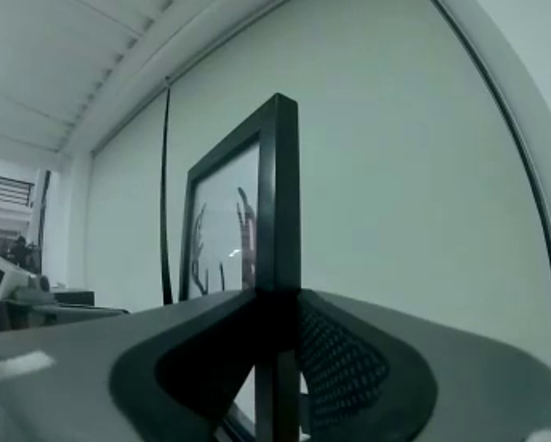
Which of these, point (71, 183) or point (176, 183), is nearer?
point (176, 183)

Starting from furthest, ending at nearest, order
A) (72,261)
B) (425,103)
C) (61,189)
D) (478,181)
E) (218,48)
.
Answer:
(61,189) → (72,261) → (218,48) → (425,103) → (478,181)

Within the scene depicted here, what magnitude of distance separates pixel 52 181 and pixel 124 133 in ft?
7.136

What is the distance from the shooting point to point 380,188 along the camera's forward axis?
0.760 meters

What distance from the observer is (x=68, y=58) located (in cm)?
147.2

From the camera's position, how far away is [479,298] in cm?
58.1

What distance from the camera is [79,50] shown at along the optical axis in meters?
1.427

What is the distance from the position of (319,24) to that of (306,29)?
2.79 inches

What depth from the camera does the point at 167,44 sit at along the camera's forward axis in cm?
132.4

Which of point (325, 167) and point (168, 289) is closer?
point (325, 167)

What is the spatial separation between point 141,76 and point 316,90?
1.511 m

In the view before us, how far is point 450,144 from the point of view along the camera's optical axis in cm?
63.3

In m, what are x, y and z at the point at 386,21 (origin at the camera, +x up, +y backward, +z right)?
(0.800, -0.728, 0.468)

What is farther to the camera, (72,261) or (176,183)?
(72,261)

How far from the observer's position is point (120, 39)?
1432 millimetres

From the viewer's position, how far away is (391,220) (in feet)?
2.424

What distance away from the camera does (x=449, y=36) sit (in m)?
0.600

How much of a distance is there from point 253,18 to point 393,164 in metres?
1.218

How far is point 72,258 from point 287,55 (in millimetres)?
2992

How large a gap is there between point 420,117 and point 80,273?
331.5 cm

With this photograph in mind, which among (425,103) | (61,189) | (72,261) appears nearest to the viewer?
(425,103)

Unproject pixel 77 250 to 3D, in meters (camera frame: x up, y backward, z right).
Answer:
(-0.426, -2.367, -2.245)

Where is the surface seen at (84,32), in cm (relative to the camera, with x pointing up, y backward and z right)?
(143.7, -127.4, -158.7)
